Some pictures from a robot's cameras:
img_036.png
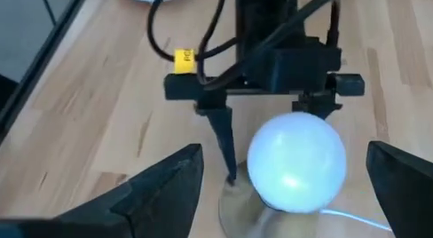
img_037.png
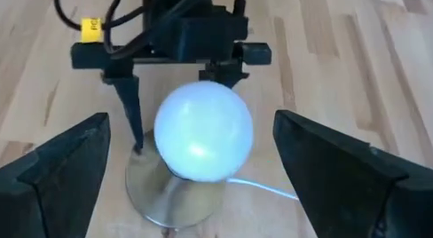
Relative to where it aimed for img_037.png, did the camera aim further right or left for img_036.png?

left

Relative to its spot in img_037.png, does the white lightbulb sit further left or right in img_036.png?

right

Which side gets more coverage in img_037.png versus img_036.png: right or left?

right

